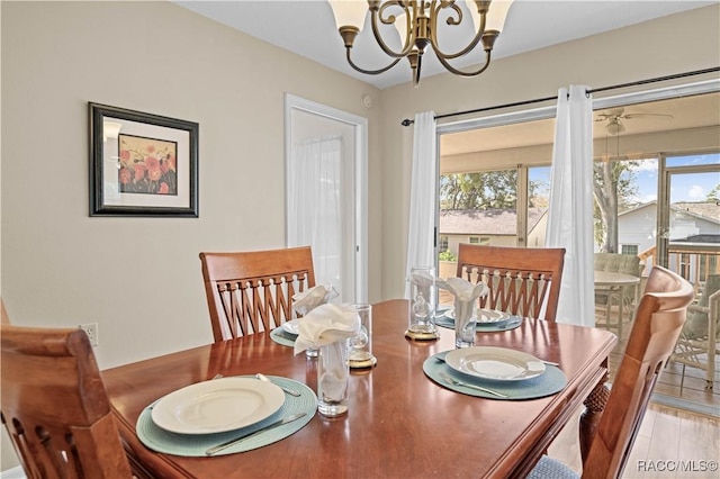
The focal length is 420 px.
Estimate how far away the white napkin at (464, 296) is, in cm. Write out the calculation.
Endpoints: (438, 287), (488, 287)
Real span: about 15.1 cm
Span in pixels = 488 - 438 = 50 px
Depth = focal length * real span / span in pixels = 420 * 15.1 / 50 = 126.8 cm
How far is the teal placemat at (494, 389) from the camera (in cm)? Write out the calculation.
Endpoints: (422, 369), (565, 385)
Real span: about 34.7 cm
Span in pixels = sqrt((565 - 422)^2 + (385 - 369)^2) = 144 px
Depth = focal length * real span / span in pixels = 420 * 34.7 / 144 = 101.2 cm
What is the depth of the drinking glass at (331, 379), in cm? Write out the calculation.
Endpoints: (333, 342), (333, 418)
Real span: about 15.5 cm
Span in pixels = 418 - 342 = 76 px
Depth = focal length * real span / span in pixels = 420 * 15.5 / 76 = 85.7 cm
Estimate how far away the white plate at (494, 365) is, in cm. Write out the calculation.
Endpoints: (444, 359), (545, 368)
Real span: about 27.2 cm
Span in pixels = sqrt((545 - 444)^2 + (368 - 359)^2) = 101 px
Depth = focal length * real span / span in pixels = 420 * 27.2 / 101 = 113.1 cm
